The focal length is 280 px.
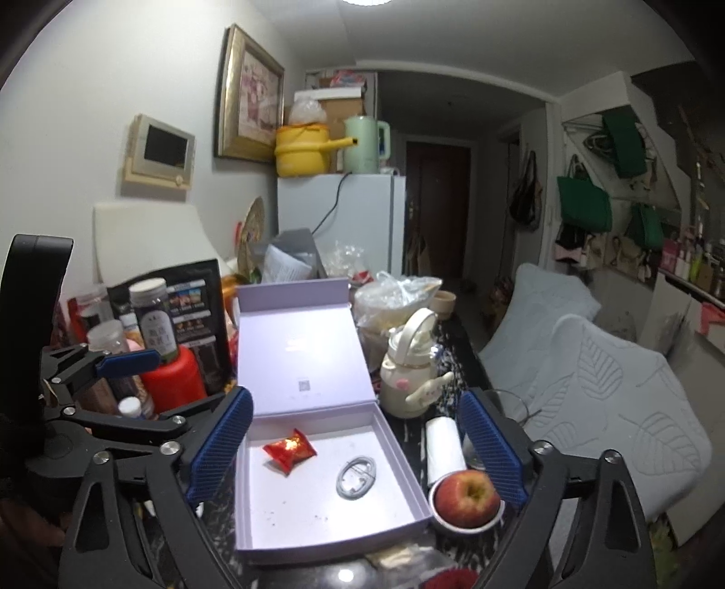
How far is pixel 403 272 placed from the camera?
1133 millimetres

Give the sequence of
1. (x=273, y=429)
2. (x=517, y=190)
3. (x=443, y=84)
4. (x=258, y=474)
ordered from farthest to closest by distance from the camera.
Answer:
(x=517, y=190), (x=443, y=84), (x=273, y=429), (x=258, y=474)

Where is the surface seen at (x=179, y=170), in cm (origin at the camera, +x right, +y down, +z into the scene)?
(-43.5, -34.0, 52.1)

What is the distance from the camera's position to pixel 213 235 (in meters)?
0.759

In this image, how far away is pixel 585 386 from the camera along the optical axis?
1.198 ft

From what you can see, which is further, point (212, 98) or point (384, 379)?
point (212, 98)

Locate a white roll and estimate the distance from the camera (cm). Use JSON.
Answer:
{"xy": [443, 446], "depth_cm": 37.4}

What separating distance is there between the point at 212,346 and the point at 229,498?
0.269m

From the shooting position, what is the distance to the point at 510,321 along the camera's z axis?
890 millimetres

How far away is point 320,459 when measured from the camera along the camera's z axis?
382 mm

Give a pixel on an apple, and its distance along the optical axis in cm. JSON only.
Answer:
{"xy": [467, 497], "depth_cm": 24.1}

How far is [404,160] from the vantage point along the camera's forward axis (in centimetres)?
339.3

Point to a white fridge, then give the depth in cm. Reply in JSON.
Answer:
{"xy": [349, 218], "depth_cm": 103.8}

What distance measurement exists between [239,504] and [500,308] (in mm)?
2430

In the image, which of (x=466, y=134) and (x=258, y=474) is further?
(x=466, y=134)

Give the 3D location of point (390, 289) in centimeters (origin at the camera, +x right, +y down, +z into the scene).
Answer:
(6.9, -3.9, 56.0)

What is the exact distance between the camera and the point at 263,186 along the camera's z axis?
1048 millimetres

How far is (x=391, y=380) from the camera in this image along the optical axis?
44.1cm

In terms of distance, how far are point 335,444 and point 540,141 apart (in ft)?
7.491

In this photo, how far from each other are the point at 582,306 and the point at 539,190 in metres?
1.602
